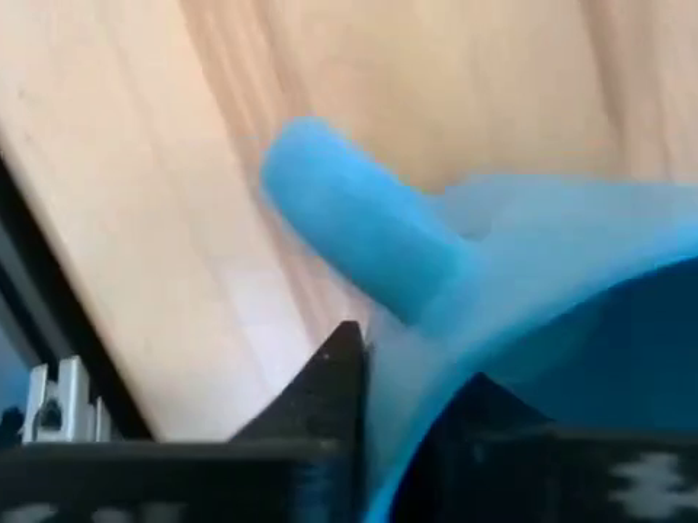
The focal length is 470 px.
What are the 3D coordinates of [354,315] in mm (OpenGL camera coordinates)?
(1, -18, -159)

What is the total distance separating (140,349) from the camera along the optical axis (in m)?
0.164

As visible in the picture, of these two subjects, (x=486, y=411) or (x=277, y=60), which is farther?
(x=277, y=60)

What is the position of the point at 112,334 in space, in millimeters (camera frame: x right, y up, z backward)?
(-84, -26, -163)

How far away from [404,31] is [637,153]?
0.077m

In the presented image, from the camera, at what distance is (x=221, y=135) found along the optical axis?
0.141 m

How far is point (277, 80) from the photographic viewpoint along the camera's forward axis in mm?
136

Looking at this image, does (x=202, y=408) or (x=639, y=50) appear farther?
(x=202, y=408)

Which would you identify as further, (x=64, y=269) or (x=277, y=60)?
(x=64, y=269)

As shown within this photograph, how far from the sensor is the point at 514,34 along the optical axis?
0.433 ft

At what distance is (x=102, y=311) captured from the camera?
160mm

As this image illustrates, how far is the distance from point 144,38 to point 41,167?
53mm

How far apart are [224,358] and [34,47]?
113 mm

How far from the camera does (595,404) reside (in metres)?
0.128

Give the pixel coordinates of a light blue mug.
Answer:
[562,291]

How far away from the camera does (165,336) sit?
0.162 metres

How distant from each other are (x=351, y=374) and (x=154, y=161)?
0.103 metres

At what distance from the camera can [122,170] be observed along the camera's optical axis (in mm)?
144
